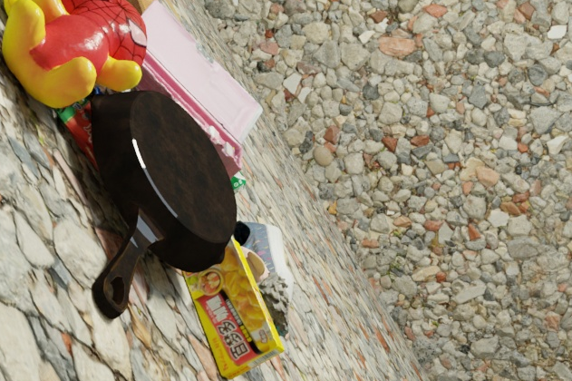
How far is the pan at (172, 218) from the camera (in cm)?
89.2
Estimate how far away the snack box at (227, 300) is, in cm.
98.8
